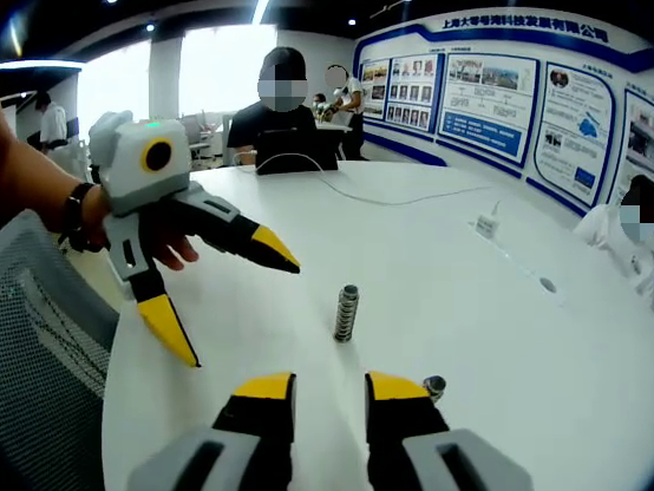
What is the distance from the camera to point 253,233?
0.635 ft

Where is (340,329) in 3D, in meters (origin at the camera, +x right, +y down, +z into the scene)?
(0.011, 0.071, 0.202)

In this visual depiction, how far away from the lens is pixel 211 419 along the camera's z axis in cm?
13.2

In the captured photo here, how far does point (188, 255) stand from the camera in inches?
8.64

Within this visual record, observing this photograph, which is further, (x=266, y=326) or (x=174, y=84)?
(x=174, y=84)

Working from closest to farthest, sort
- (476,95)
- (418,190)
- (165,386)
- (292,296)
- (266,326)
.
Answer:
(165,386) < (266,326) < (292,296) < (418,190) < (476,95)

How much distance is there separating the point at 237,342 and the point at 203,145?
4174 mm

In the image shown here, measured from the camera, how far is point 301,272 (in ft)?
0.95

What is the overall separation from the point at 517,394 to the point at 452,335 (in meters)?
0.10

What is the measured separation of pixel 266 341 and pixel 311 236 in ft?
0.62

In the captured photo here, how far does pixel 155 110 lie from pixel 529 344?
5.10 meters

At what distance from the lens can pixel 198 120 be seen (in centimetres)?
359.7

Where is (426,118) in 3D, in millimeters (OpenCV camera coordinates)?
(1231, -1601, 2646)

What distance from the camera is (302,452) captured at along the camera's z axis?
0.12 meters

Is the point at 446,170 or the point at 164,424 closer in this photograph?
the point at 164,424

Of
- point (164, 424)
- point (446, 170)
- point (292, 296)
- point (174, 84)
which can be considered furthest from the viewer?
point (174, 84)

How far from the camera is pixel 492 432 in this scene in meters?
0.12

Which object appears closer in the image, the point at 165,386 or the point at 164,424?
the point at 164,424

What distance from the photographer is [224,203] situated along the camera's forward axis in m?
0.20

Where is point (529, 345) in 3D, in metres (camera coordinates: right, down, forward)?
(0.231, 0.110, 0.196)

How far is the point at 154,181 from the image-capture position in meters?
0.15

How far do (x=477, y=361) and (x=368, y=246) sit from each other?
0.697ft

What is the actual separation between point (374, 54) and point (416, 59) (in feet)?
3.81
